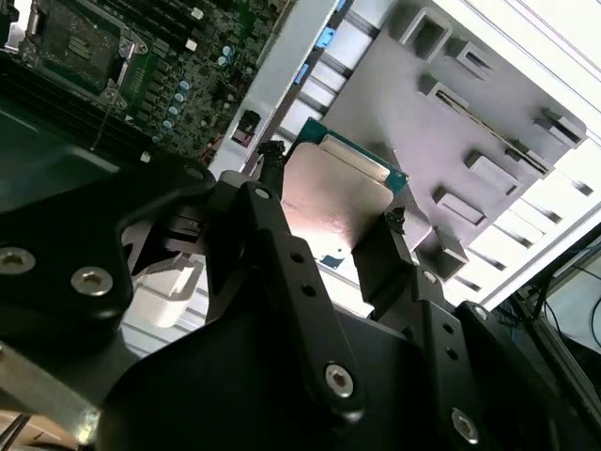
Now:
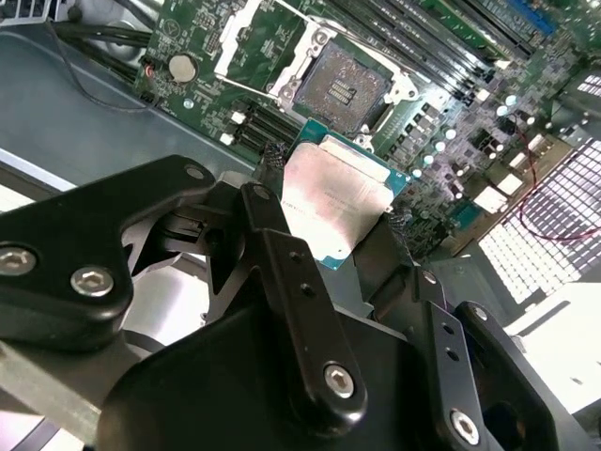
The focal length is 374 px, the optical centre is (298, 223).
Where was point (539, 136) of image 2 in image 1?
hidden
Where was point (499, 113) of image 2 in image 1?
[220, 63]
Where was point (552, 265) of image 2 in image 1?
hidden
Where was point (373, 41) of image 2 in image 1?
out of view
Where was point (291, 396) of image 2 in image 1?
on the gripper
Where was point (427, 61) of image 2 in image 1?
[146, 16]
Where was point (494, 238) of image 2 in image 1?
hidden
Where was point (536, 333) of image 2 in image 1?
hidden
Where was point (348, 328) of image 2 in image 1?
on the gripper
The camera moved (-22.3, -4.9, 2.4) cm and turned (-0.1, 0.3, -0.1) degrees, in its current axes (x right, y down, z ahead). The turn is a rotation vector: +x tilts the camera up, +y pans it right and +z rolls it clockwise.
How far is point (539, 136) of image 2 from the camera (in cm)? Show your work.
Same point in image 1: hidden, so can't triangulate
Estimated depth ~ 29.0 cm
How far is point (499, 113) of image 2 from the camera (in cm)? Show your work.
Same point in image 1: (220, 63)
Lens distortion: small
Corrected for the turn = (220, 63) rotated by (0.1, -0.3, 0.1) degrees = (218, 62)
Parallax in x = 218 - 499 = -281 px
Pixels from centre = 218 - 298 = -80 px
Depth = (focal length * move right - pixels from centre * move ahead) / parallax = (374 * (-22.3) - (-80) * 2.4) / (-281) = (-8340.2 - (-192)) / (-281) = -8148.2 / (-281) = 29.0 cm
